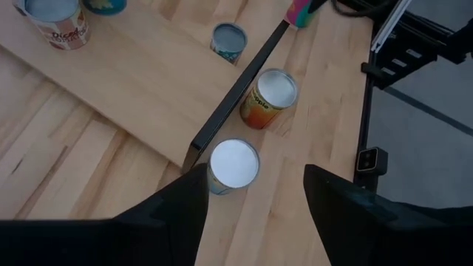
After mirroring the image top-to-bottom, which would appear higher, the teal-sided can located at 229,41 or the orange-red can located at 271,97?

The orange-red can

To drag a selection box from the center of the orange-red can located at 271,97 to the center of the teal-sided can located at 229,41 in top-origin pixel coordinates, would the y displacement be negative or positive?

Negative

